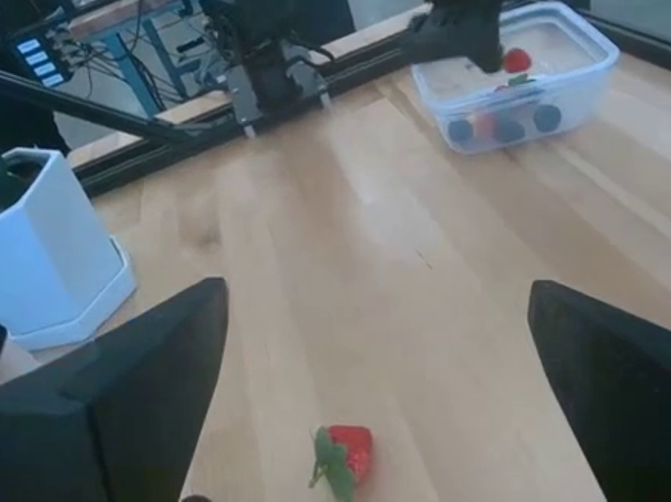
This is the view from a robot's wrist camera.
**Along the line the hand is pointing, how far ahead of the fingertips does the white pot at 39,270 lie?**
10.3 inches

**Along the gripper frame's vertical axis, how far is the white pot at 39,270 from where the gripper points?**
4.6 inches down

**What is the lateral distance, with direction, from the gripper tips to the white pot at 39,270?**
10.0 inches left

